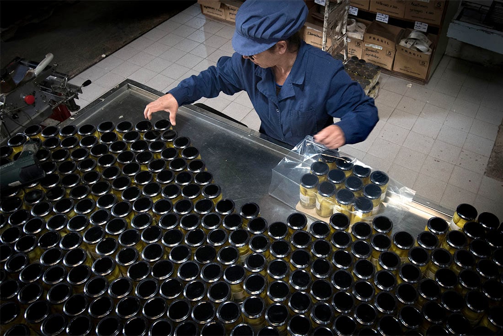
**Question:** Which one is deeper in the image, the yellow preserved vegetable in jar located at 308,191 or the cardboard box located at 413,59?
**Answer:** The cardboard box.

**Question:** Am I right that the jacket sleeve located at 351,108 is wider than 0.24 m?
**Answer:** No.

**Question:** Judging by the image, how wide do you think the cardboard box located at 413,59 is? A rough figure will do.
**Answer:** About 0.3 m.

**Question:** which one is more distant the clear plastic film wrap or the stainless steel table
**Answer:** The stainless steel table.

